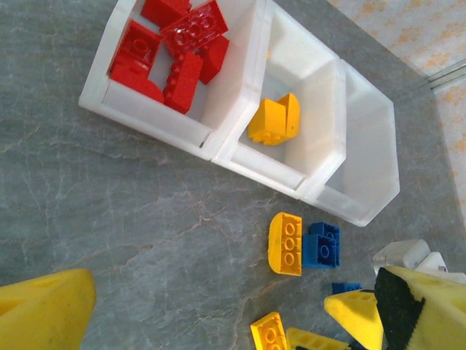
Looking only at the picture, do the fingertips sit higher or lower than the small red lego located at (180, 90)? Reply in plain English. The fingertips are lower in the picture.
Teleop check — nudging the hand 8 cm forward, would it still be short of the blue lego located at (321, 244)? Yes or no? yes
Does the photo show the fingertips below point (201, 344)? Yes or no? No.
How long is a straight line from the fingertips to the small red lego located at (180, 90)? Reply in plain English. Roughly 21.2 cm.
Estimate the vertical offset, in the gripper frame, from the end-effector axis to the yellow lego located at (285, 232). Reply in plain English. The gripper should go 12.0 cm down.
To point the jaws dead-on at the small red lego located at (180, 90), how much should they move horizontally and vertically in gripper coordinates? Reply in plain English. It's 5.0 cm left and 2.7 cm up.
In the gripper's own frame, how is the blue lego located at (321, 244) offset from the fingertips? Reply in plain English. You'd move 10.0 cm right, 13.8 cm down and 18.8 cm forward.
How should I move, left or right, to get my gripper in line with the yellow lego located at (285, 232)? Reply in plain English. Right!
